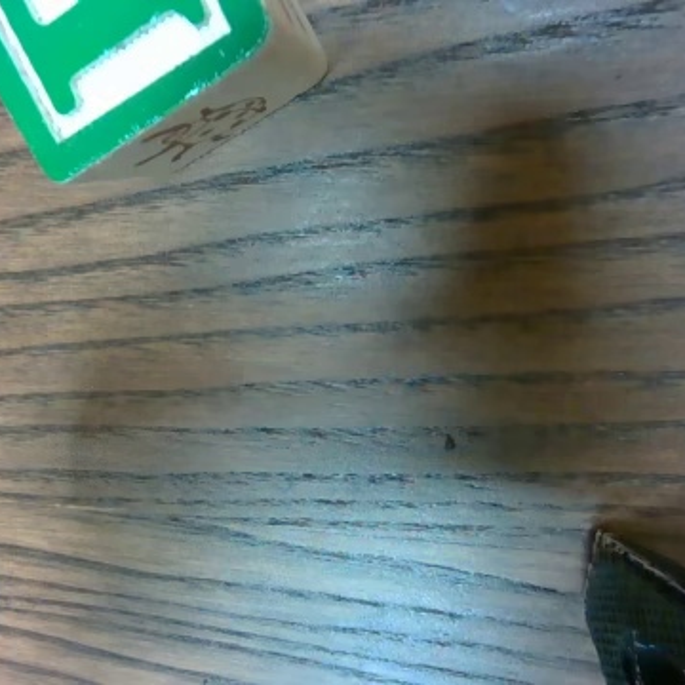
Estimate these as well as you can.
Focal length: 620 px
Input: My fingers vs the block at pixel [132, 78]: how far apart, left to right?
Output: 1.5 centimeters to the left.
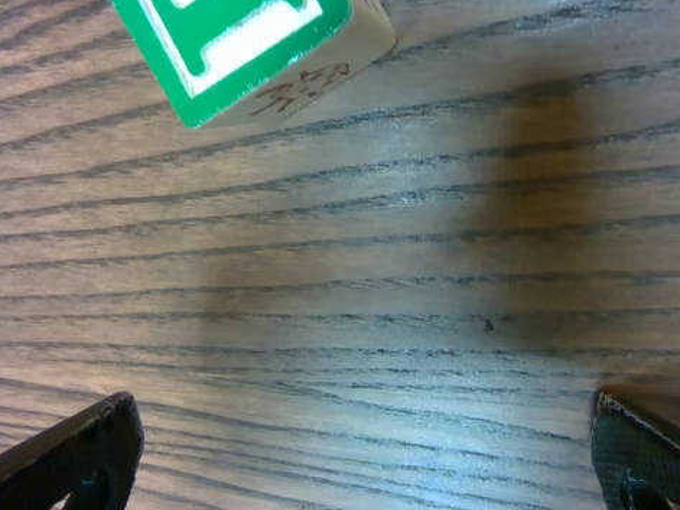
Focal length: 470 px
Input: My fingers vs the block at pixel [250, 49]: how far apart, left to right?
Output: 1.5 centimeters to the left.
